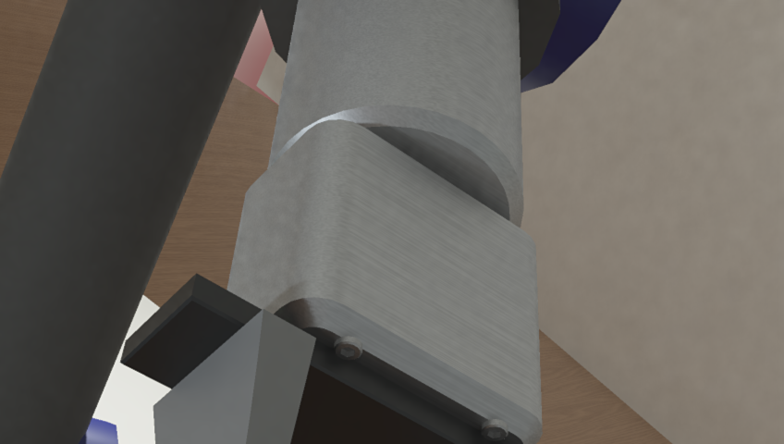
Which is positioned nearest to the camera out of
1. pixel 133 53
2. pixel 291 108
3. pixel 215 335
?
pixel 215 335

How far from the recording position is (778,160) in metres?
3.736

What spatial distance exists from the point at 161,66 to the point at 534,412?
33.9 centimetres

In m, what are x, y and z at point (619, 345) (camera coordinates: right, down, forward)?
(0.693, 0.375, 4.053)

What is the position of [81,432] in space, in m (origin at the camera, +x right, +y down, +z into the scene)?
(-0.144, 0.097, 0.617)

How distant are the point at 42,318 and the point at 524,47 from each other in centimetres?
30.4

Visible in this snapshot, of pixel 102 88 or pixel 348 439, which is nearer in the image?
pixel 348 439

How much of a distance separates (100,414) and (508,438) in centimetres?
80.5

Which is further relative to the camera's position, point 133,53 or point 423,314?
point 133,53

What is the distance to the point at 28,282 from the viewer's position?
1.870 feet

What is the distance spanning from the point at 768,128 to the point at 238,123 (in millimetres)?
2130

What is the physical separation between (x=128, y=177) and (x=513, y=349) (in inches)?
13.28

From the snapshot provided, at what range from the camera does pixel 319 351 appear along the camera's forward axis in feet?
0.752

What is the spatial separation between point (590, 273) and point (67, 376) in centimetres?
368.9

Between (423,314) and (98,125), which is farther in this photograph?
(98,125)

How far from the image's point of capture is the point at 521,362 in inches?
10.03

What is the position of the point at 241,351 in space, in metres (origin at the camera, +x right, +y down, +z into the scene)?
(-0.025, 0.021, 0.218)

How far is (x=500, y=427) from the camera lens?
24.3cm

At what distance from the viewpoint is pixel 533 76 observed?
1.286ft

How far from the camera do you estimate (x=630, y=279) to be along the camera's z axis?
406.6 cm

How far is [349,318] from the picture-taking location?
23.1cm

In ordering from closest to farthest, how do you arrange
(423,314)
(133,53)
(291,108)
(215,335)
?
(215,335), (423,314), (291,108), (133,53)

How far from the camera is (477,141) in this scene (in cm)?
27.2
